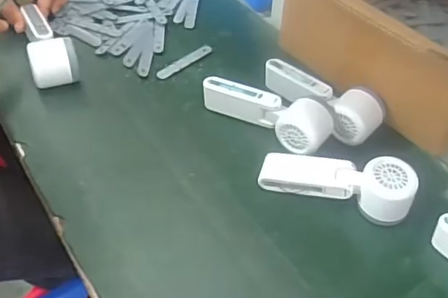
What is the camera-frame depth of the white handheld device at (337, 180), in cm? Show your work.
Edges: (265, 156), (413, 201)
Actual size across the view ≈ 16.9 cm
Apparent size = √((413 − 265)² + (201 − 156)²) = 155 px
Focal length ≈ 510 px
Depth = focal length × actual size / apparent size = 510 × 16.9 / 155 = 55.6 cm
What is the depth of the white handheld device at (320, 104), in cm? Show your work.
Edges: (265, 77), (385, 118)
Actual size across the view ≈ 16.1 cm
Apparent size = √((385 − 265)² + (118 − 77)²) = 127 px
Depth = focal length × actual size / apparent size = 510 × 16.1 / 127 = 64.7 cm
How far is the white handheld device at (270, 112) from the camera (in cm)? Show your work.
Edges: (203, 103), (332, 132)
Actual size across the view ≈ 16.3 cm
Apparent size = √((332 − 203)² + (132 − 103)²) = 132 px
Depth = focal length × actual size / apparent size = 510 × 16.3 / 132 = 63.0 cm
